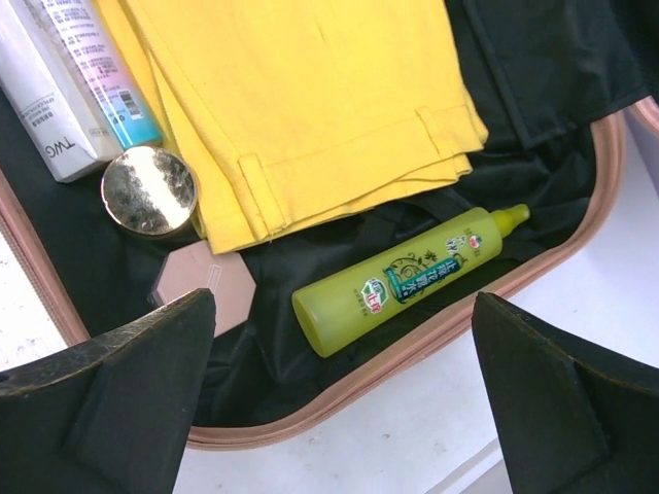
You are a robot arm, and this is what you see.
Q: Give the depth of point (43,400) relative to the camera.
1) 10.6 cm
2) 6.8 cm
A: 2
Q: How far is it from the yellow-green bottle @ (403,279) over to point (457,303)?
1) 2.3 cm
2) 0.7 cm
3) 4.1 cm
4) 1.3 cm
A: 3
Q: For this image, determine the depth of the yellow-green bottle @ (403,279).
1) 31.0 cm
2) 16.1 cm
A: 1
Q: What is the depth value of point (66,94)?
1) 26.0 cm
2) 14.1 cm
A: 1
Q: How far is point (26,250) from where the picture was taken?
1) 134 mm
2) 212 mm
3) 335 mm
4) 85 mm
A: 2
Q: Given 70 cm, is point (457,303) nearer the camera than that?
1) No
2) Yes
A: 2
